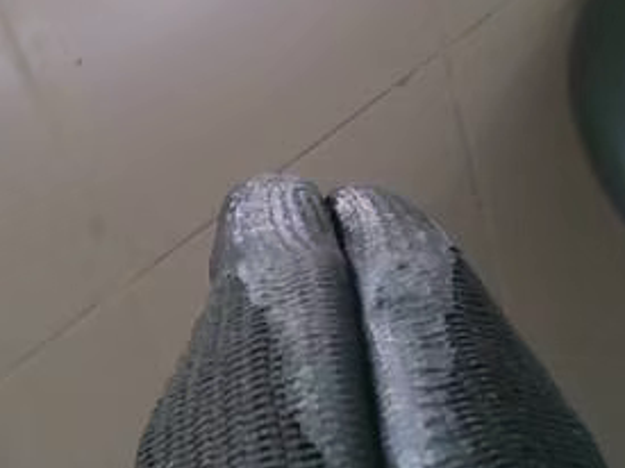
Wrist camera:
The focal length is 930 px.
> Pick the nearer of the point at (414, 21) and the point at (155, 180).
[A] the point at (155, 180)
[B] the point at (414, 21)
A
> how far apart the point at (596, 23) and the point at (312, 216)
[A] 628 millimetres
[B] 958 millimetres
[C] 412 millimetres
C
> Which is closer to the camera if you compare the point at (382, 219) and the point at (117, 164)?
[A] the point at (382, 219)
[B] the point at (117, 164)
A
